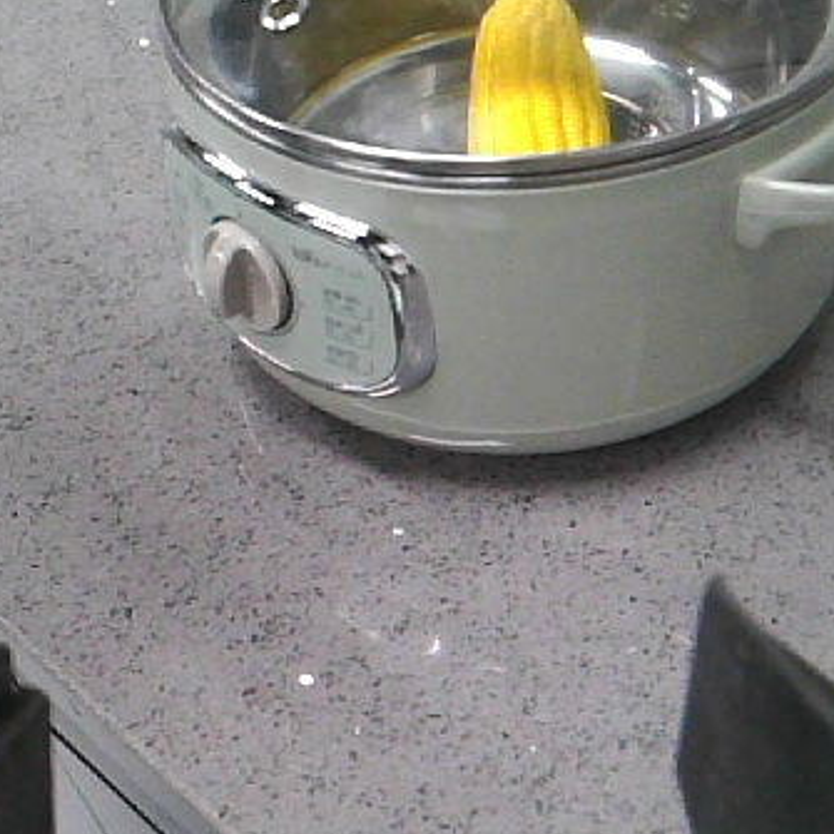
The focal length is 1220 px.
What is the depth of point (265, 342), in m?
0.41
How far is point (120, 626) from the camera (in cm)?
40.9
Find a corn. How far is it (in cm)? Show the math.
Pixel: (536, 103)
Endpoints: (474, 65), (593, 65)
Span in the image = 593 - 474 = 119 px
True span ≈ 4.5 cm
Distance from the camera = focal length × true span / span in the image = 1220 × 4.5 / 119 = 46.1 cm
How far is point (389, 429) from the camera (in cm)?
41.5
